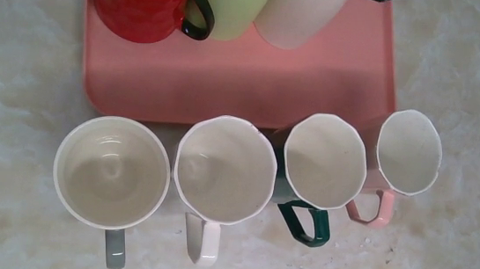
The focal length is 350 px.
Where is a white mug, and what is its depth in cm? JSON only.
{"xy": [111, 163], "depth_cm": 33.6}
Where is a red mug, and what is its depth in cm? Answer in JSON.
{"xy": [143, 11], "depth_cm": 30.0}
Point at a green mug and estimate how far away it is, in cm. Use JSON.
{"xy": [319, 152], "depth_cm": 33.3}
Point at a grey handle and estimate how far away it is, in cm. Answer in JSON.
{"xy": [115, 251], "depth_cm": 25.8}
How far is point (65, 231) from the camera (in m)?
0.33
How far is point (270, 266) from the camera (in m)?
0.40
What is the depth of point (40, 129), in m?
0.32
